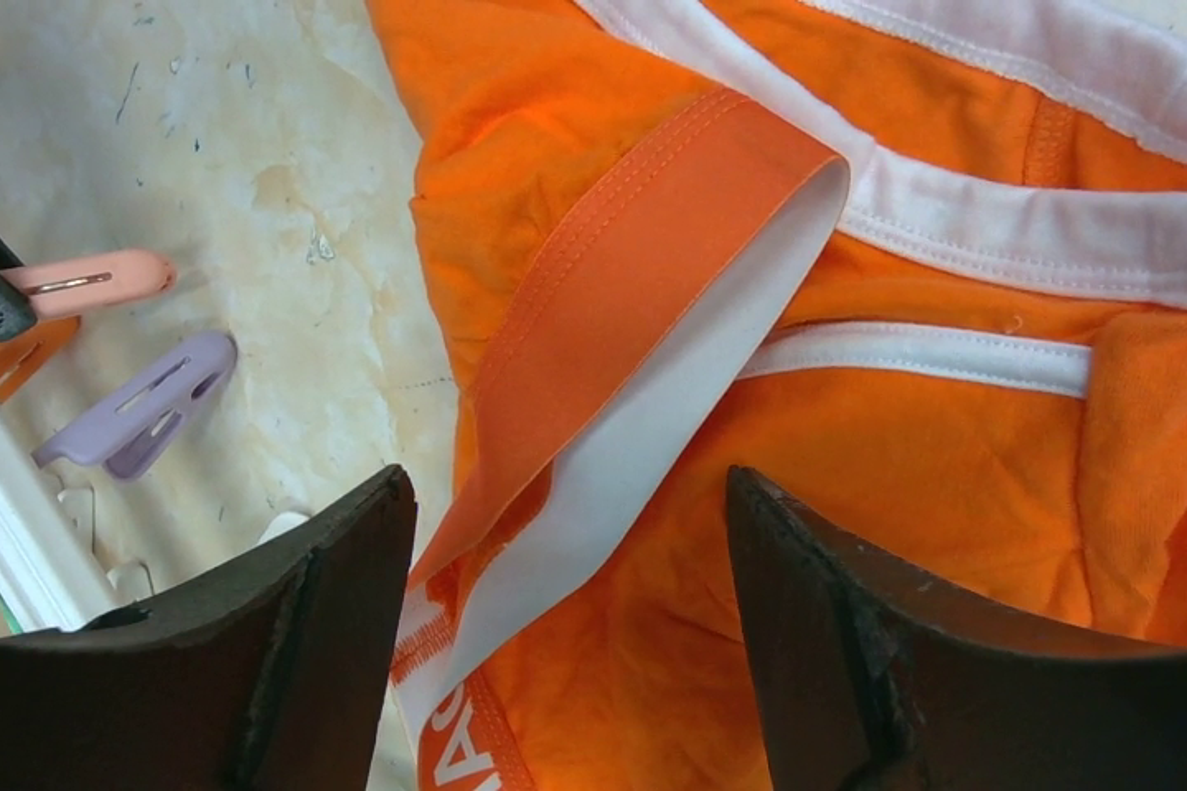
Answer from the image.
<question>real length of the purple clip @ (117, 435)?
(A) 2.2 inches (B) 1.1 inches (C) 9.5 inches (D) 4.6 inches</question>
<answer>(A) 2.2 inches</answer>
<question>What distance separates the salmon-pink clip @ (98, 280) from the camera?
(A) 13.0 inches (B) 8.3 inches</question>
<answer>(B) 8.3 inches</answer>
